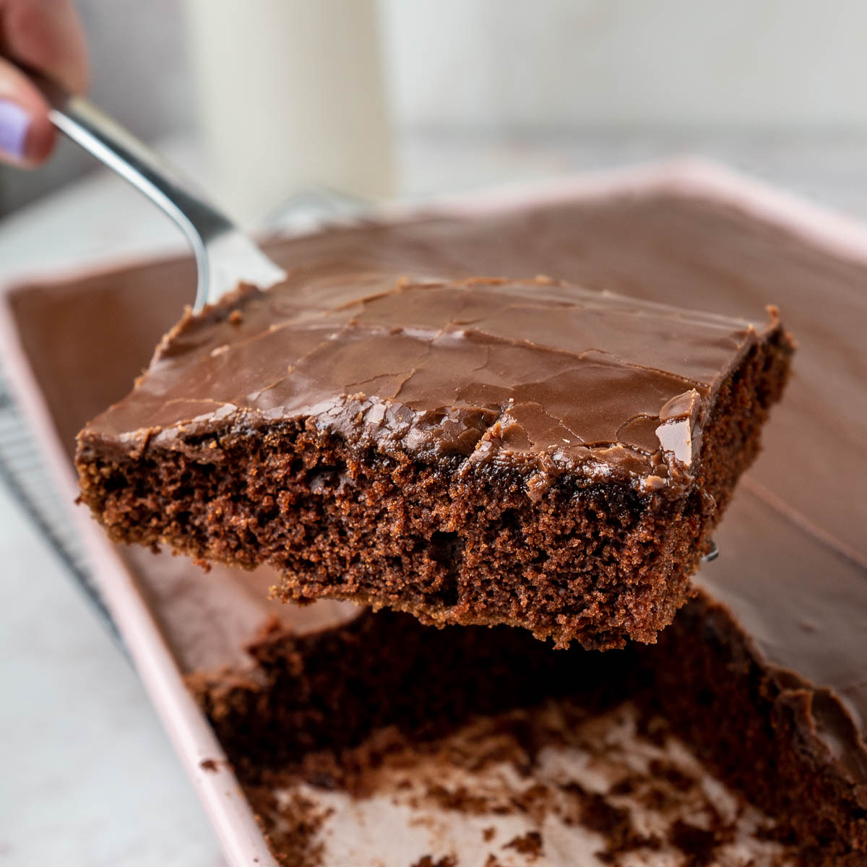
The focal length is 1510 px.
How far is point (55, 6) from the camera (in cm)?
32.5
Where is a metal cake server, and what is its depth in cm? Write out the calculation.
Position in the image: (170, 194)
Edges: (27, 69), (266, 287)
Size in pixels = √((266 − 27)² + (287 − 69)²) = 323 px
Actual size ≈ 6.0 cm
Depth = focal length × actual size ÷ size in pixels = 1510 × 6.0 ÷ 323 = 28.0 cm
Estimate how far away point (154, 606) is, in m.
0.248
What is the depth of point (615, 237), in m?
0.342
